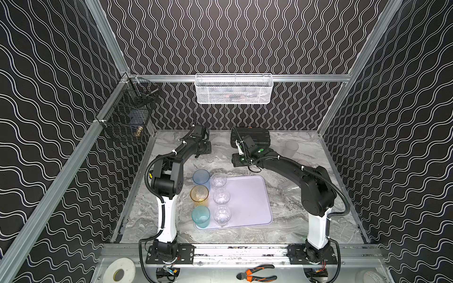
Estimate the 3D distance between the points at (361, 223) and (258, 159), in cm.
69.2
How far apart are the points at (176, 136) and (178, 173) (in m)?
0.655
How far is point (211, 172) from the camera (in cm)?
101.8
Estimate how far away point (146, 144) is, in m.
1.198
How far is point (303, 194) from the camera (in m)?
0.529
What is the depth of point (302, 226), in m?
0.835
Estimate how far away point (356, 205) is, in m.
0.925
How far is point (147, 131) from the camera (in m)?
1.228
